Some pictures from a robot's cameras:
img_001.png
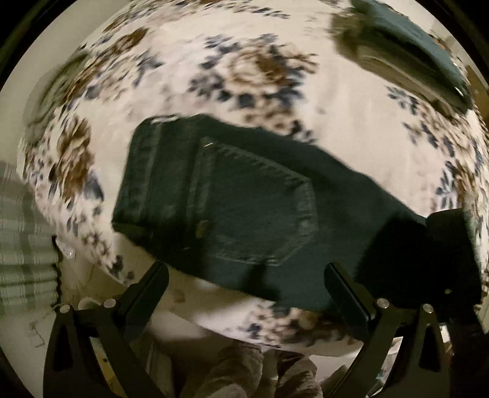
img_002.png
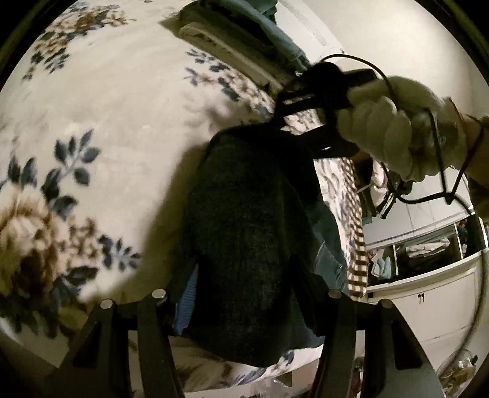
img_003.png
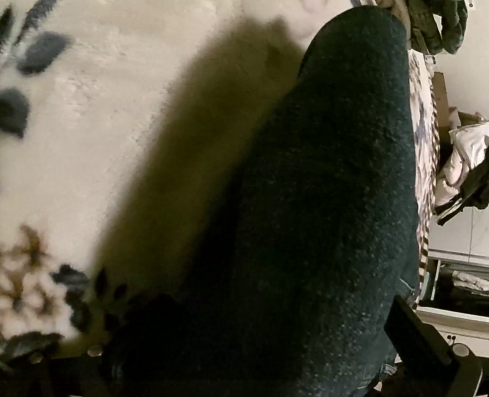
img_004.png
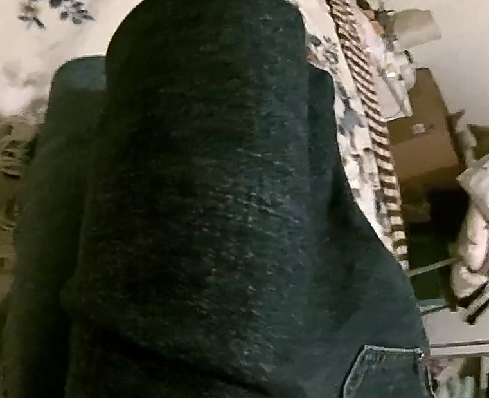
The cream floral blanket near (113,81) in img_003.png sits 72 mm from the camera.
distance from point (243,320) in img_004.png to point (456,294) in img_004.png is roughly 1870 mm
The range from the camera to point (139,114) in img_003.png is 81 mm.
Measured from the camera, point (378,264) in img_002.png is 1814 mm away.
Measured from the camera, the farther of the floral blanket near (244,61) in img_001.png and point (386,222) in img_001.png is the floral blanket near (244,61) in img_001.png.
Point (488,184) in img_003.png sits 1081 mm from the camera.
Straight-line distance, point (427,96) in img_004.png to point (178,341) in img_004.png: 1767 mm.
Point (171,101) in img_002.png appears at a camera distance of 167 mm.
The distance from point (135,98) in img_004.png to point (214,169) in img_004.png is 26 mm.
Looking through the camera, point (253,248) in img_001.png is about 179 mm away.
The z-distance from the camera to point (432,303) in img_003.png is 1626 mm.
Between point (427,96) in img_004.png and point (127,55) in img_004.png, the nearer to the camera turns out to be point (127,55) in img_004.png.
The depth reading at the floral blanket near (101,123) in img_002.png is 119 mm.
